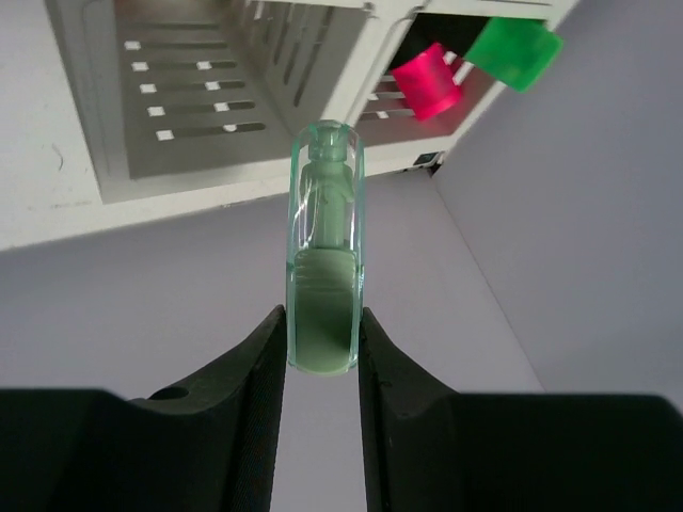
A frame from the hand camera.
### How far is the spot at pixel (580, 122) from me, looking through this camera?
about 44.6 centimetres

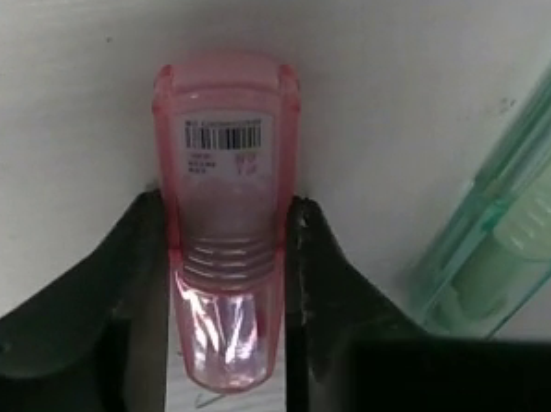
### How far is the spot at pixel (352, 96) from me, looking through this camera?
about 13.7 centimetres

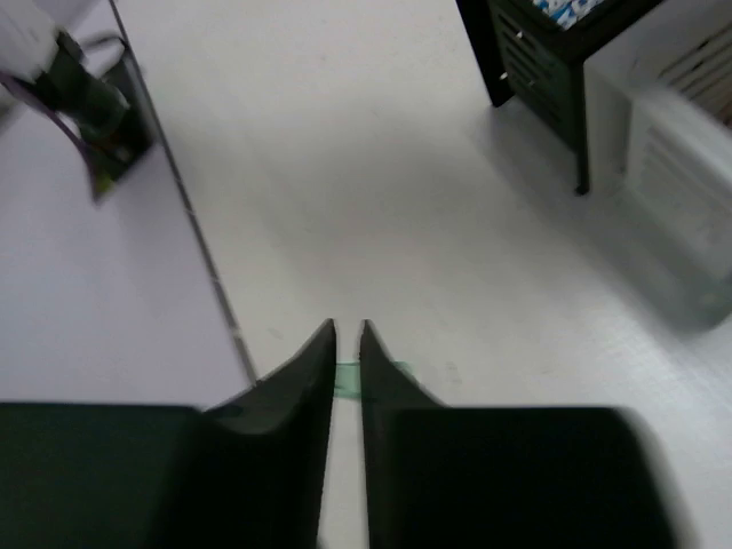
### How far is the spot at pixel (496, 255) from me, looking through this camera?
about 31.1 centimetres

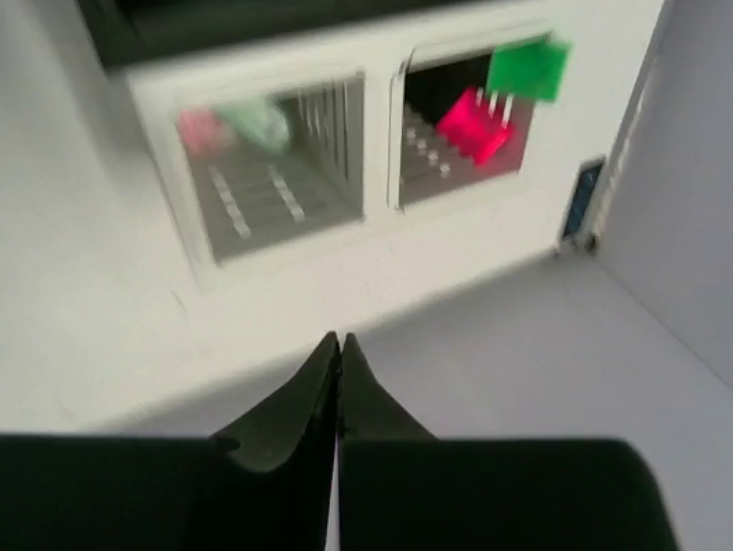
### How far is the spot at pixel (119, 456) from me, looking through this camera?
about 3.3 centimetres

